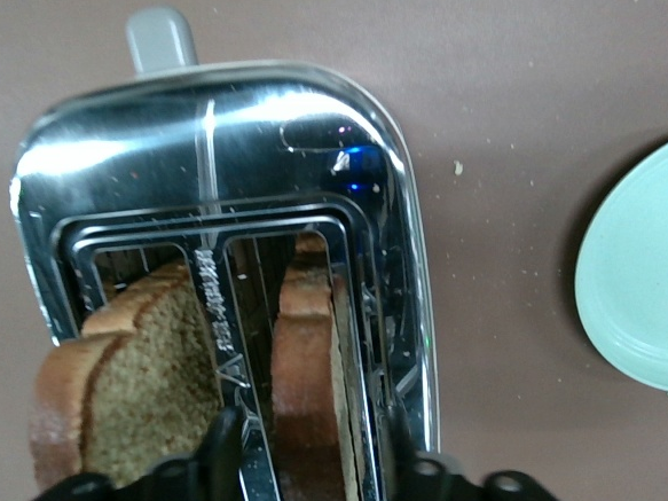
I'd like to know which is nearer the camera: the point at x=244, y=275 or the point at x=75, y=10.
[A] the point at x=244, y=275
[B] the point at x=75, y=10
A
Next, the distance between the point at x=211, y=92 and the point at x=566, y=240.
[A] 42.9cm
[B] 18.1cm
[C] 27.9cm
C
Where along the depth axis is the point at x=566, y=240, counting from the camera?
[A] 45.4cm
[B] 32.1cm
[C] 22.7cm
B
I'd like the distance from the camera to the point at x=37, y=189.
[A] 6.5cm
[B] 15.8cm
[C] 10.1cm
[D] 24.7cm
B
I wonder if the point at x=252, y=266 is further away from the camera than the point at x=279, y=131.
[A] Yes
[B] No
A
